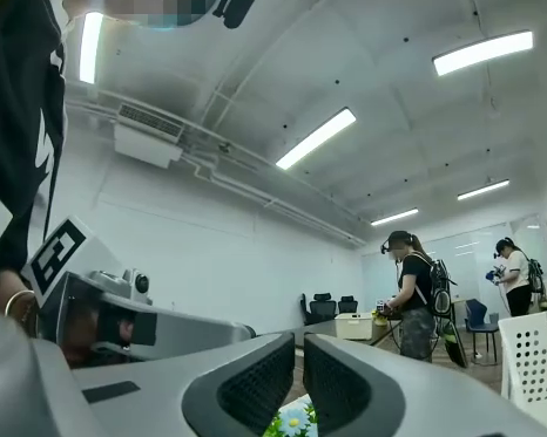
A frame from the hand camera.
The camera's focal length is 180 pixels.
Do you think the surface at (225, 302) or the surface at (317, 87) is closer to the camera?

The nearer one is the surface at (317, 87).

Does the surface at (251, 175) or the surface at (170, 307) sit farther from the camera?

The surface at (251, 175) is more distant.

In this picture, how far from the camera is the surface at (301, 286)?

Maybe 3.6m.

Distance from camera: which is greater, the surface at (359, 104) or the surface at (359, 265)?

The surface at (359, 265) is farther.

